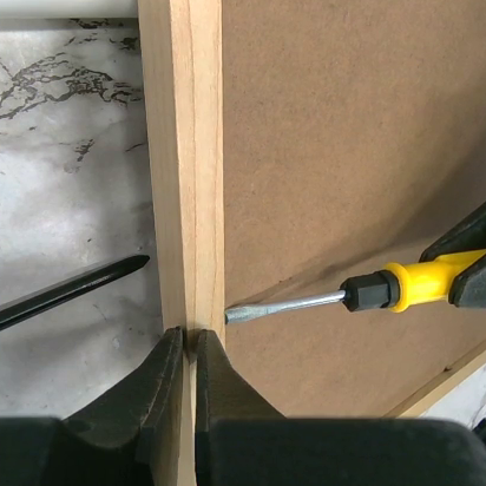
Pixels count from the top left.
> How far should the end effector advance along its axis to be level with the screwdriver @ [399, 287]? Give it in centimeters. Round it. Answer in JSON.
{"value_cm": 3}
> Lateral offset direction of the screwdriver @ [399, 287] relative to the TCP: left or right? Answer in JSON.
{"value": "right"}
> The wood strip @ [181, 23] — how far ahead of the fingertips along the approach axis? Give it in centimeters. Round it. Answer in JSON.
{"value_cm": 4}
